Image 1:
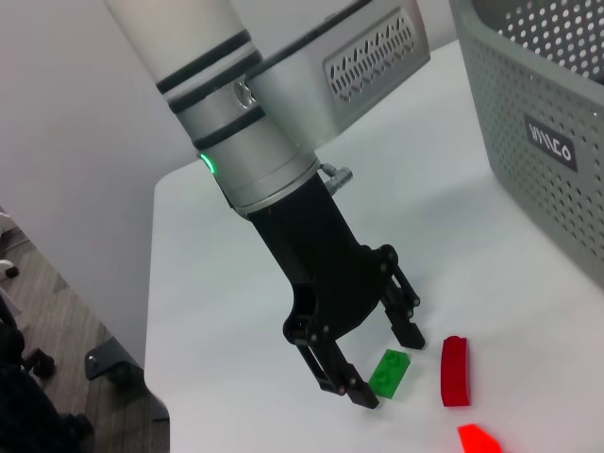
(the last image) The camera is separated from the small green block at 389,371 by 38.0 cm.
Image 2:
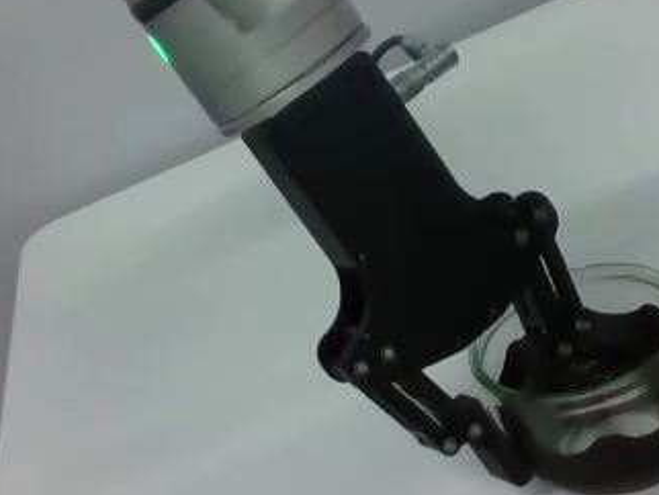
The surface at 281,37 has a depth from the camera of 34.8 cm.
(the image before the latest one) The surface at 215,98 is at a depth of 28.3 cm.
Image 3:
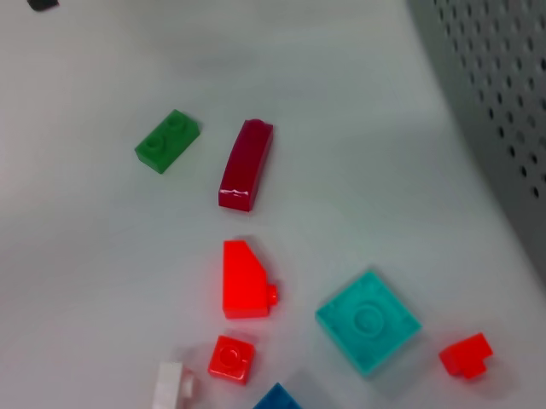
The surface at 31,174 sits 26.5 cm from the camera.
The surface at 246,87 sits 28.7 cm from the camera.
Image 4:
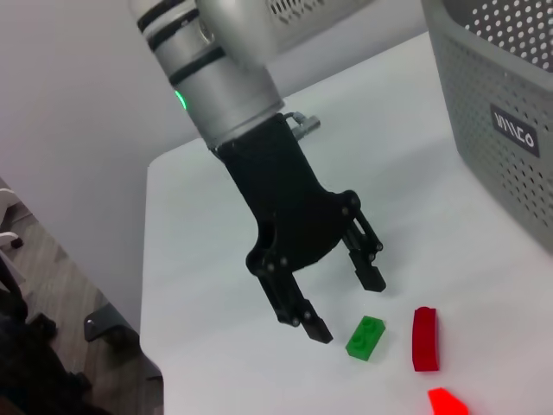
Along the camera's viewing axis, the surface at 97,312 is 169.1 cm out.
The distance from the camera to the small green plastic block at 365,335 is 38.1 cm.
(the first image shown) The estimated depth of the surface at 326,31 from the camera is 26.3 cm.
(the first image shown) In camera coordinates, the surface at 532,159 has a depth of 38.6 cm.
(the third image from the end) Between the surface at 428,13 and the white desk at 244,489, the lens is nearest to the white desk at 244,489.
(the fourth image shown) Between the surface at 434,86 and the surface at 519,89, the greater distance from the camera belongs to the surface at 434,86.
